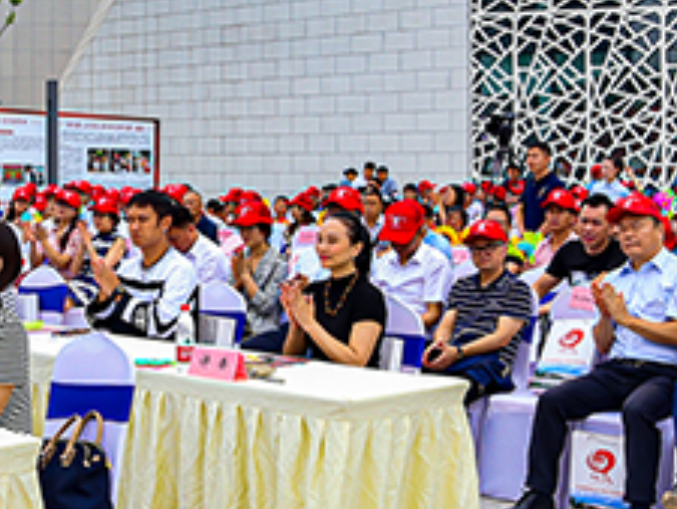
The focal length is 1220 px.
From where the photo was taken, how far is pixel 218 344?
515 centimetres

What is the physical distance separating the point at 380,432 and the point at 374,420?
48 mm

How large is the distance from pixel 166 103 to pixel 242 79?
1812 mm

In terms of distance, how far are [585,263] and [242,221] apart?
6.22ft

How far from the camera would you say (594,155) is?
2097cm

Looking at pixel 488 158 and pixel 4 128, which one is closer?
pixel 4 128

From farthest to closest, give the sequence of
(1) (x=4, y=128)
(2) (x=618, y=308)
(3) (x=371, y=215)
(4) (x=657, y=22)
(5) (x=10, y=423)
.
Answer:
(4) (x=657, y=22), (1) (x=4, y=128), (3) (x=371, y=215), (2) (x=618, y=308), (5) (x=10, y=423)

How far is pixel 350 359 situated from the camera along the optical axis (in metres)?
4.98

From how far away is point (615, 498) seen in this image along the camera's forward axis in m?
5.79

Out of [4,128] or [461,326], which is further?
[4,128]

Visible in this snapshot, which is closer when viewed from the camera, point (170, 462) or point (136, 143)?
point (170, 462)

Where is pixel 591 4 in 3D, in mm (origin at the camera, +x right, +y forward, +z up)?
(4170, 20671, 4176)

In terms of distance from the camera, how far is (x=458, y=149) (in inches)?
836

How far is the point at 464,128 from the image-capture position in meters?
21.2

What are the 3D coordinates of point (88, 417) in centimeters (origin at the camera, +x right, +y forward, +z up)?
(-81, 394, -53)

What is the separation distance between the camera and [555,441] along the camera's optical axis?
5906 millimetres

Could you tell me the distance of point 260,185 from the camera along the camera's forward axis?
22.9m

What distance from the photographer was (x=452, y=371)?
20.8ft

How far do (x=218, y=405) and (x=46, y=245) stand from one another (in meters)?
4.26

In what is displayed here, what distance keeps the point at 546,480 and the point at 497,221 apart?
4.45 feet

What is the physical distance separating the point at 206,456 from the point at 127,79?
20.4m

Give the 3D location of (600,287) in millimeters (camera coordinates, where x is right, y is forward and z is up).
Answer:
(1163, 5703, -140)

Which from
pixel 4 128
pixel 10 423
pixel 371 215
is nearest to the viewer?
pixel 10 423
